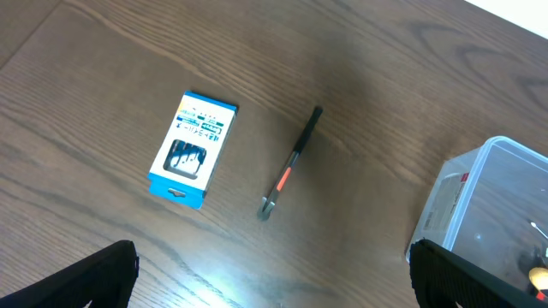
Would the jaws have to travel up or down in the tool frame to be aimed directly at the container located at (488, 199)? Down.
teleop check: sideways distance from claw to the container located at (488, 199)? 31.4 cm right.
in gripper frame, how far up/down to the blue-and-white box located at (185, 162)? 10.5 cm down.
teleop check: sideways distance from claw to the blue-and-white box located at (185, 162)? 12.2 cm left.
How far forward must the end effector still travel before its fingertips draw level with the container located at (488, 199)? 26.5 cm.
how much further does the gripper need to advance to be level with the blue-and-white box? 26.3 cm.
